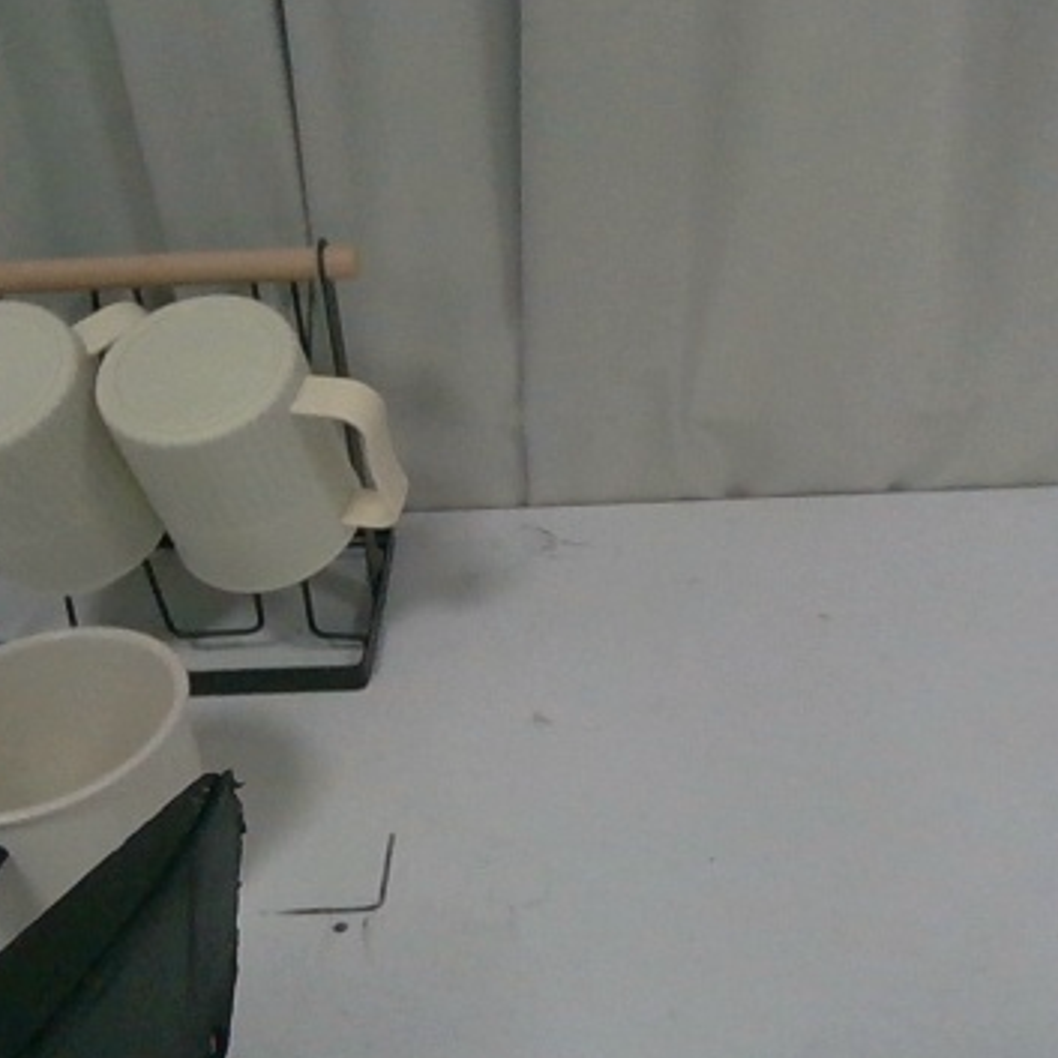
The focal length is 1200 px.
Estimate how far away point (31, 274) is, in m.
0.49
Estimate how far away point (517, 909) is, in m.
0.42
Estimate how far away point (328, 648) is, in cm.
53.9
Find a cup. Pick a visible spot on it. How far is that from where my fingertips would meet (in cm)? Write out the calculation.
Where the fingertips would meet: pixel (676, 780), depth ≈ 10.0 cm
Cup: pixel (217, 415), depth ≈ 42.2 cm
Forward = object depth - fingertip depth = 42.2 - 10.0 = 32.2 cm
Right of the fingertips ≈ -13.7 cm
Down from the fingertips ≈ -5.7 cm
Distance = √(forward² + right² + down²) = √(32.2² + (-13.7)² + (-5.7)²) = 35.5 cm
